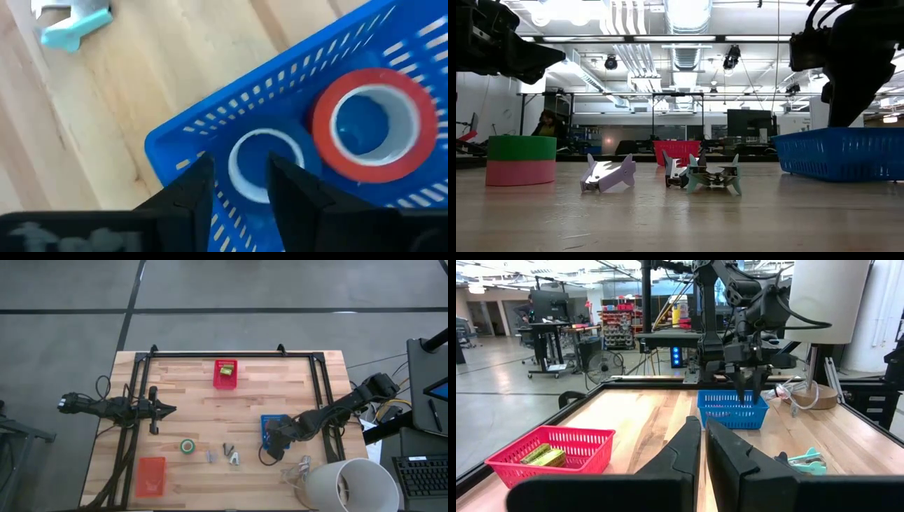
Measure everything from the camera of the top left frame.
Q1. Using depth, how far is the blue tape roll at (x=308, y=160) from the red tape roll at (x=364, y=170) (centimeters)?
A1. 3.0 cm.

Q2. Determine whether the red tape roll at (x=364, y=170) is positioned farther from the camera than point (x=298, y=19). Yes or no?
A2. No.

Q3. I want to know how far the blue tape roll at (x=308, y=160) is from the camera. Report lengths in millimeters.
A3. 137 mm.

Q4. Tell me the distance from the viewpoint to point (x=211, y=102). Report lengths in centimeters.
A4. 10.3 cm.

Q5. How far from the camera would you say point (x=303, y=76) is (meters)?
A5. 0.129 m.

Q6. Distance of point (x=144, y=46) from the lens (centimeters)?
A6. 17.4 cm.

